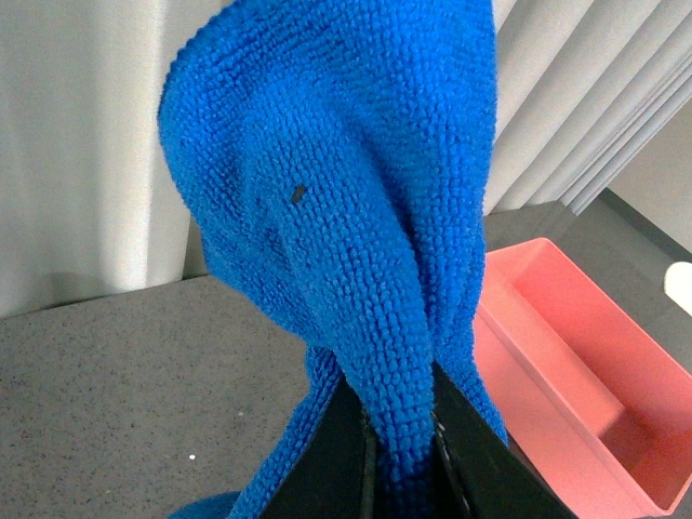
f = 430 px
Prompt: How far off is the spot at pixel (x=170, y=106) from whoever took this picture? A rough figure will do. Tell me briefly.
Response: Maybe 95 mm.

Prompt: What is the distance between the camera and the spot at pixel (x=629, y=261)? A rough figure will do. Tell me briefly.
Response: 1006 mm, roughly.

Prompt: Which is at less depth: the spot at pixel (x=110, y=359) or the spot at pixel (x=454, y=393)? Tell me briefly.
Response: The spot at pixel (x=454, y=393), it seems.

Prompt: Estimate how far from the lens the spot at pixel (x=226, y=441) is. A rough figure will do. Tell me briefly.
Response: Somewhere near 415 mm.

Prompt: Based on this photo, what's the distance between the spot at pixel (x=454, y=393) and the spot at pixel (x=180, y=404)? A rough figure will do. Tell me briefly.
Response: My estimate is 414 mm.

Prompt: How far does the spot at pixel (x=226, y=441) sit from the spot at pixel (x=170, y=106)? A rough figure will do. Tell me briefly.
Response: Approximately 388 mm.

Prompt: Could you estimate how far the spot at pixel (x=180, y=404) is from the camera? A rough figure will do. Tell me briefly.
Response: Looks like 427 mm.

Prompt: The spot at pixel (x=92, y=170) — depth? A rough figure will do. Tell me briefly.
Response: The camera is 392 mm from the spot at pixel (x=92, y=170).

